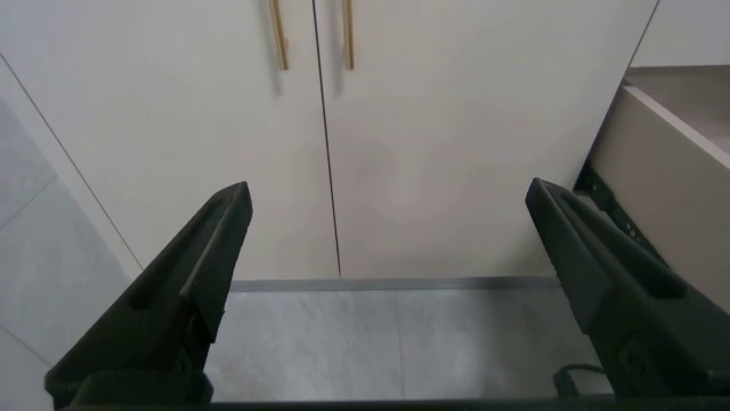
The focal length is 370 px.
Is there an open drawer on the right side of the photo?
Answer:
Yes, a drawer is pulled open on the right side.
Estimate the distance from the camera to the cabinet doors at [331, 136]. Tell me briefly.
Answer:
The cabinet doors at [331, 136] sit about 54.3 centimeters away.
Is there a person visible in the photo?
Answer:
No, there is no person in view.
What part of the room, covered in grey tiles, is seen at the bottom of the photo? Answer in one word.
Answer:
Floor
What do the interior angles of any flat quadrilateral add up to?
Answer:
They add up to 360 degrees.
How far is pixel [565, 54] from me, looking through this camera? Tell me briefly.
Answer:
Estimated at 46.2 centimeters.
